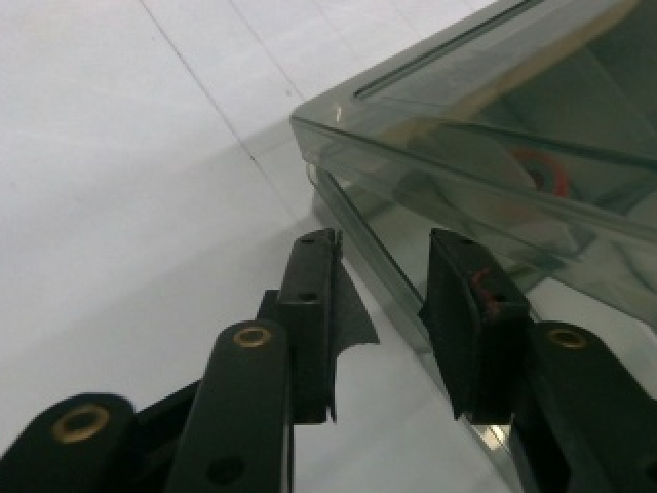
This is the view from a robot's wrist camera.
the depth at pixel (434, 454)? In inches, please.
6.8 in.
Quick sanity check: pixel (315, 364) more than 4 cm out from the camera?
Yes.
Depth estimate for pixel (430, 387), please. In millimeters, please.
187 mm.
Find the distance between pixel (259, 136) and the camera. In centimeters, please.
21.4 cm.
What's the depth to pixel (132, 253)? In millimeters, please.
160 mm.
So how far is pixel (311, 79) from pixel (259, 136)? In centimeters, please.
6.0 cm.
